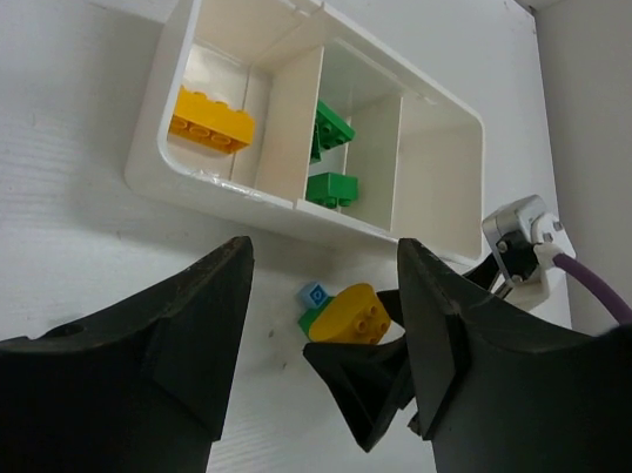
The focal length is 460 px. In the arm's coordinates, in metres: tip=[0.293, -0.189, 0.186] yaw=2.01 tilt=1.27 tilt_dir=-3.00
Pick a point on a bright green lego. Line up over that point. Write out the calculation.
Bright green lego: at (331, 190)
Going straight down, the gripper lands at: (134, 282)
Offset right in the image ≈ 0.127 m
Offset up in the image ≈ 0.074 m
Image right, in the arm's axes = (cos(yaw), sin(yaw)) = (cos(2.01), sin(2.01)) = (-0.425, 0.905)
Image up, in the arm's axes = (-sin(yaw), cos(yaw)) = (-0.905, -0.425)
Move = offset right × image right + offset up × image up = 0.127 × (-0.425, 0.905) + 0.074 × (-0.905, -0.425) = (-0.121, 0.083) m
Target = tip + move = (0.293, -0.189) + (-0.121, 0.083) = (0.172, -0.106) m
Length of the move = √((-0.121)² + 0.083²) = 0.147 m
Lined up before moving (within 0.02 m)? 0.147 ≥ 0.02, so no
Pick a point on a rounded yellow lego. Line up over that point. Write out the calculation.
Rounded yellow lego: at (355, 319)
Going straight down, the gripper lands at: (134, 282)
Offset right in the image ≈ 0.135 m
Offset up in the image ≈ -0.023 m
Image right, in the arm's axes = (cos(yaw), sin(yaw)) = (cos(2.01), sin(2.01)) = (-0.425, 0.905)
Image up, in the arm's axes = (-sin(yaw), cos(yaw)) = (-0.905, -0.425)
Move = offset right × image right + offset up × image up = 0.135 × (-0.425, 0.905) + (-0.023) × (-0.905, -0.425) = (-0.037, 0.132) m
Target = tip + move = (0.293, -0.189) + (-0.037, 0.132) = (0.256, -0.057) m
Length of the move = √((-0.037)² + 0.132²) = 0.137 m
Lined up before moving (within 0.02 m)? 0.137 ≥ 0.02, so no
